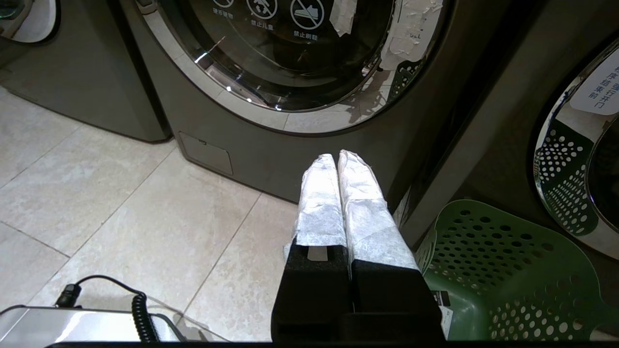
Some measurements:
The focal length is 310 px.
Given the laundry basket near <503, 261> and the surface at <487, 96>, the farther one from the lens is the laundry basket near <503, 261>.
A straight line from the laundry basket near <503, 261> to the surface at <444, 48> would be 49.2 cm long.
For the surface at <74, 54> versus the surface at <500, 145>, closer to the camera is the surface at <500, 145>.
Measured in 3D, the distance from the surface at <184, 198> to the surface at <74, 54> is 47.0 cm.
The depth of the surface at <444, 48> is 44.5 cm.
The surface at <9, 198> sits 89.0 cm from the camera.
